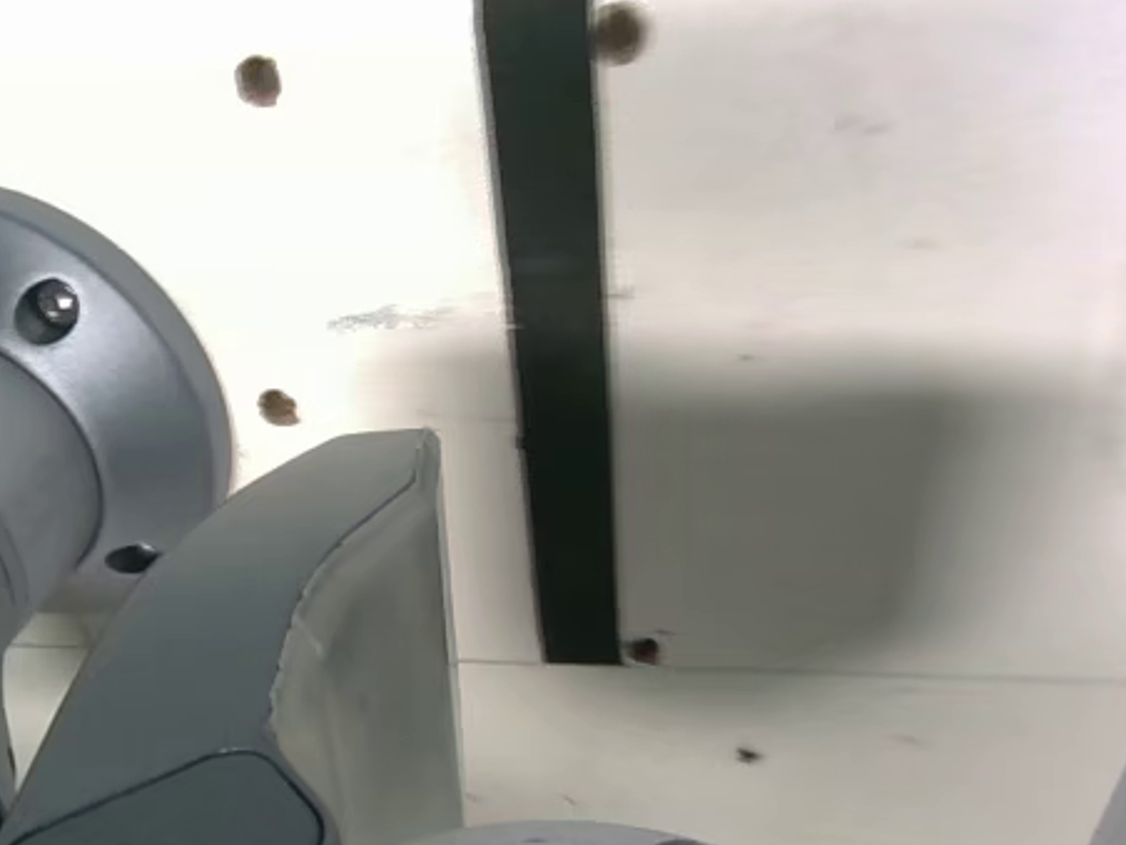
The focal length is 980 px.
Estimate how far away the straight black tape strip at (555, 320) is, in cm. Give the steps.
True size ≈ 1.9 cm
Opposite edges: (507, 322), (607, 318)
Apparent size = √((607 - 507)² + (322 - 318)²) = 100 px
Distance from the camera = focal length · true size / apparent size = 980 · 1.9 / 100 = 18.6 cm
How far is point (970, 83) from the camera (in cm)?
15.6
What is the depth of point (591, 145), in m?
0.172
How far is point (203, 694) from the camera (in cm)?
8.0
